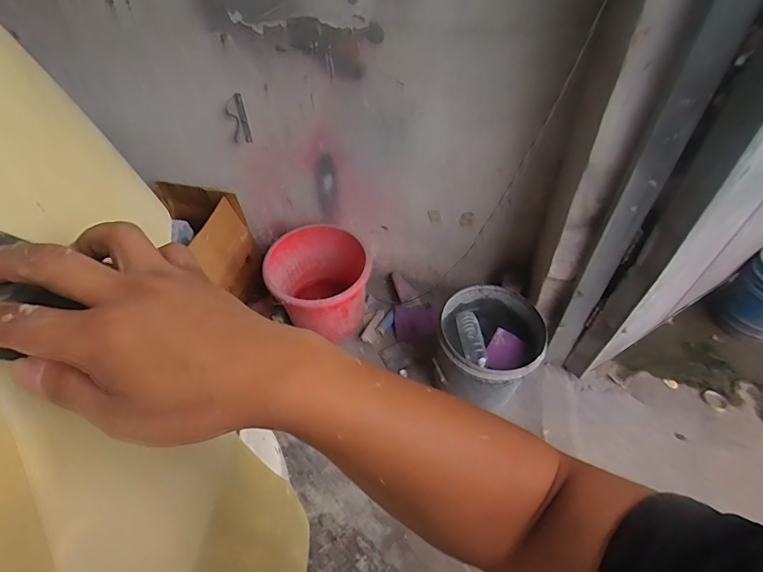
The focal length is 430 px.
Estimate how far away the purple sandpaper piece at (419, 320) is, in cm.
164.4
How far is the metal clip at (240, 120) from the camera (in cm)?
138.7
